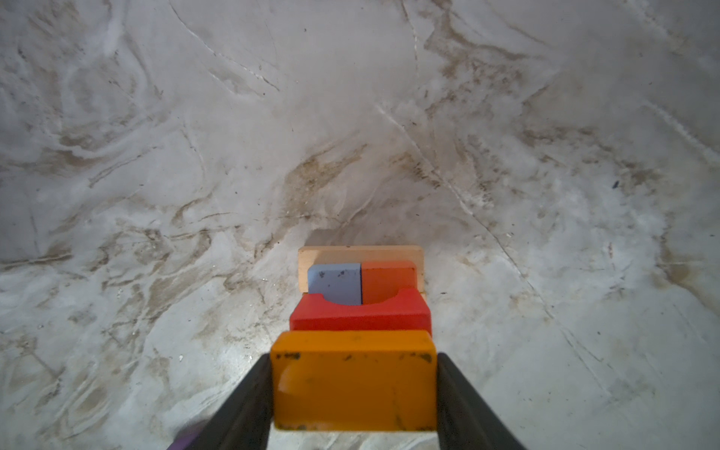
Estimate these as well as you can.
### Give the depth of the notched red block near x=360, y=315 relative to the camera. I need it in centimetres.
Somewhere near 10.5 cm.

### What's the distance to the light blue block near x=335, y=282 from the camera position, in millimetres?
135 mm, roughly.

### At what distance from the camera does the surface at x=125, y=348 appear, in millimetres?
175 mm.

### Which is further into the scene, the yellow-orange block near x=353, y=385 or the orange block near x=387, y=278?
My answer is the orange block.

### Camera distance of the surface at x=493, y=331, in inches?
Around 6.4 in.

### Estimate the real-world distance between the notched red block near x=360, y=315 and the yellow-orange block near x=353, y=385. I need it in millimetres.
Looks like 25 mm.

